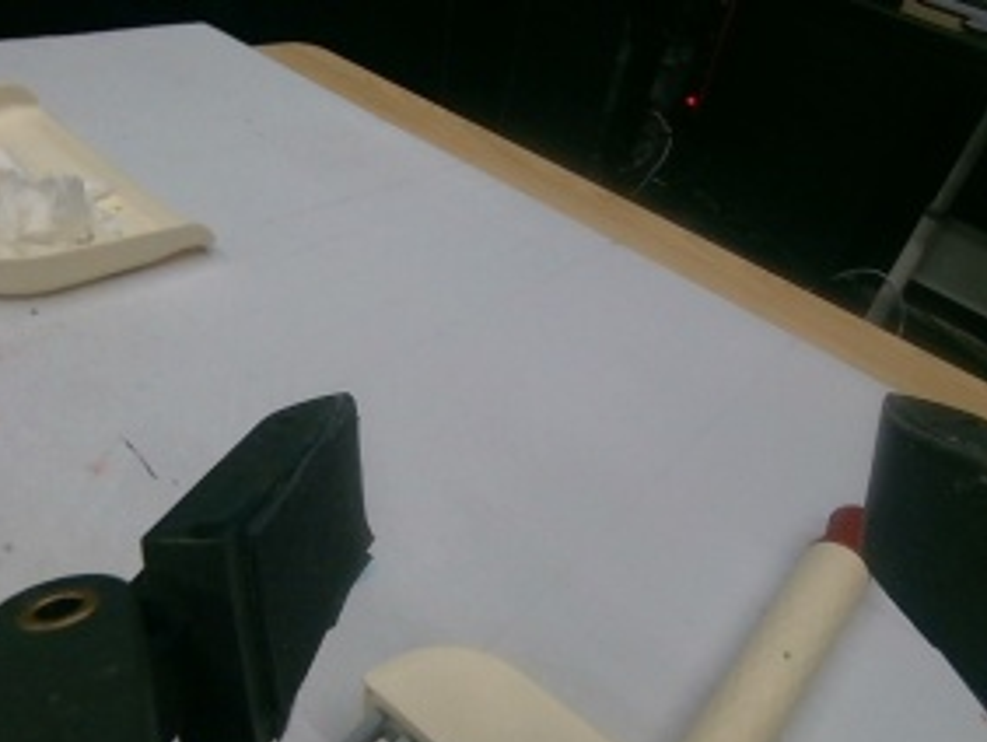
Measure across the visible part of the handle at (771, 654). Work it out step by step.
Actual size ~ 1.9 cm
Opposite edges: (750, 641), (806, 677)
Size in pixels = sqrt((806 - 750)**2 + (677 - 641)**2) = 67 px
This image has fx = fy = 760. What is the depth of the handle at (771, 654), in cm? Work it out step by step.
Distance = focal length * actual size / size in pixels = 760 * 1.9 / 67 = 21.6 cm
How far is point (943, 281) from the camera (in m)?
1.527
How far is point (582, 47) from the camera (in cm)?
153.9
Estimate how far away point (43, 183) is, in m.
0.307
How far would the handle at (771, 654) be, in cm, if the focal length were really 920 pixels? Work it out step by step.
Distance = focal length * actual size / size in pixels = 920 * 1.9 / 67 = 26.1 cm
